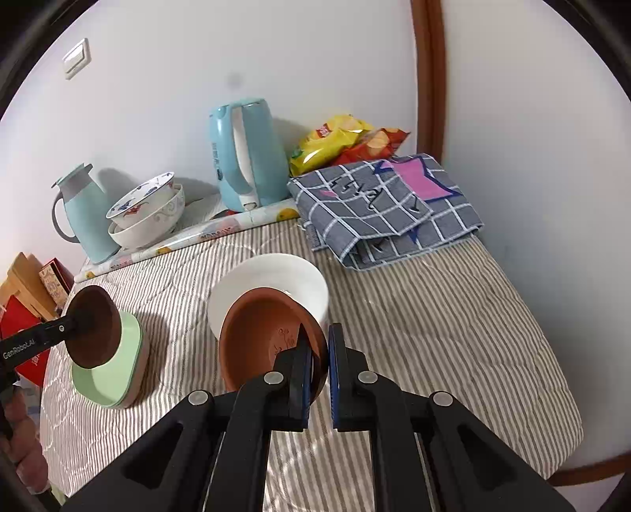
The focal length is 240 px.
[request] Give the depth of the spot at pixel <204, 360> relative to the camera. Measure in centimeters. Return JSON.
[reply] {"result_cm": 25.2}
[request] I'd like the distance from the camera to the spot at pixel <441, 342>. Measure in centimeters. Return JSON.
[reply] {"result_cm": 23.7}
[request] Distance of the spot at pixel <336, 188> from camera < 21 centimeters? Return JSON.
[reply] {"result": false}
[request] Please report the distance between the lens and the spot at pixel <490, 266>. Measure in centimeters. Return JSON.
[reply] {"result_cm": 29.9}
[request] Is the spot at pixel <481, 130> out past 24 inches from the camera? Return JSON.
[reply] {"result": false}
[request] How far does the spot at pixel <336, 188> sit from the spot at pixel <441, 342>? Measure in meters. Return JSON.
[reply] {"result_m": 0.264}
